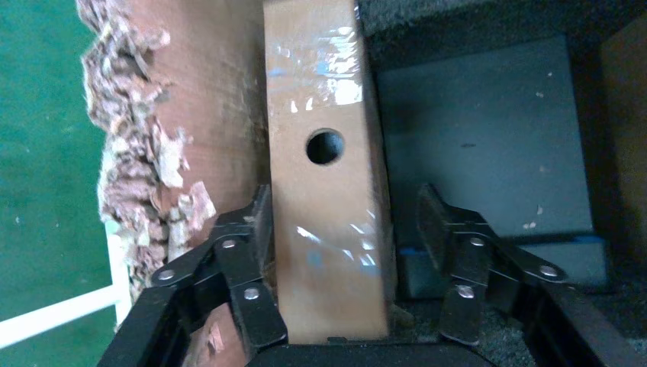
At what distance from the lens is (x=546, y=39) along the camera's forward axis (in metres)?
0.08

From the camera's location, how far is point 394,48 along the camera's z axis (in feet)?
0.24

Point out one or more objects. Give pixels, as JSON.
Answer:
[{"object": "cardboard box", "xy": [328, 192]}]

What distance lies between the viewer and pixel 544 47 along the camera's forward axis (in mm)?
77

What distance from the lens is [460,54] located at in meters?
0.08

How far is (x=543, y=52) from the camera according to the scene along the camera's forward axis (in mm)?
77
